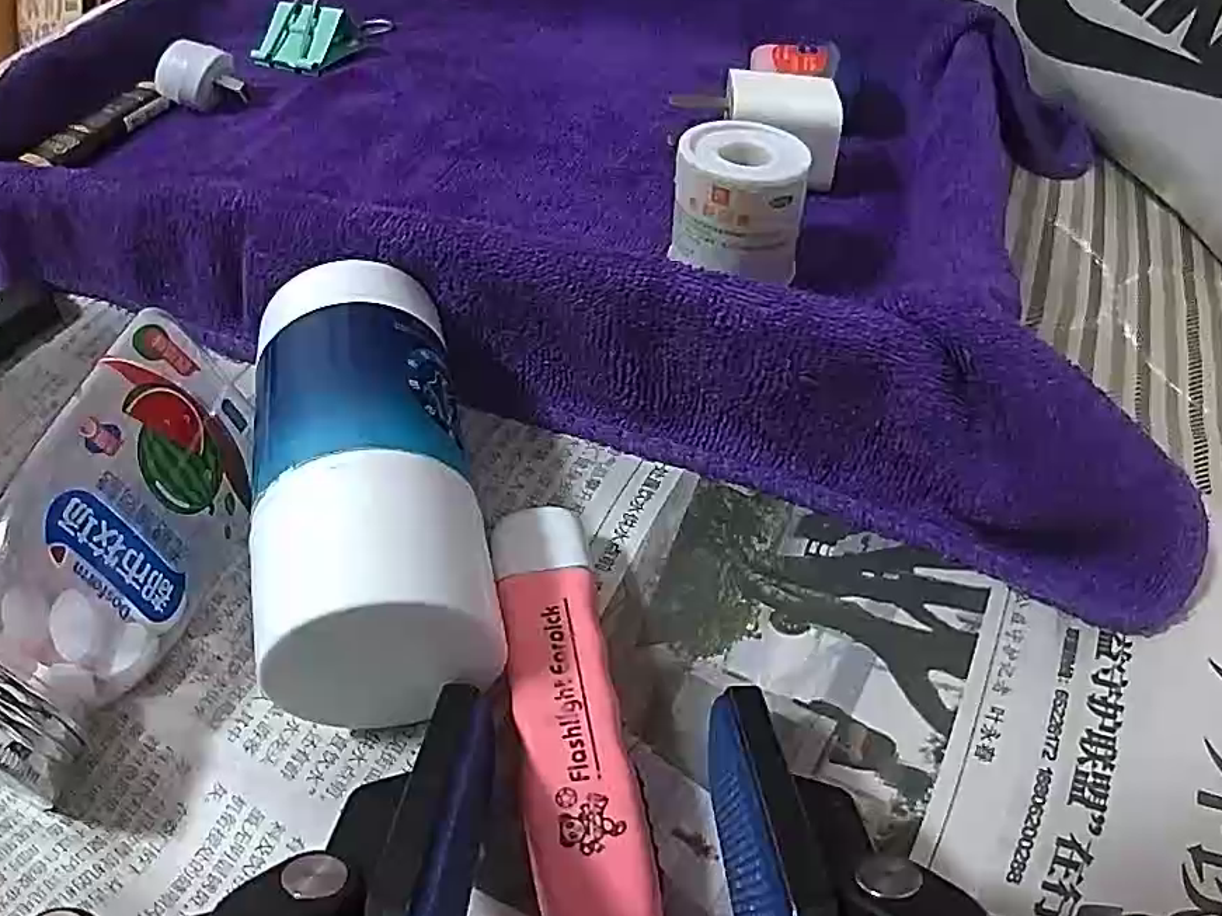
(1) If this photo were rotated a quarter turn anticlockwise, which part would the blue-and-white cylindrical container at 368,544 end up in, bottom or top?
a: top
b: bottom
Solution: b: bottom
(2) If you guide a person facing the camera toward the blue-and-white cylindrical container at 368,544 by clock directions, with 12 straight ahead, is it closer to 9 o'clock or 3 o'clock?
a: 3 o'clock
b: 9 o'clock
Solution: a: 3 o'clock
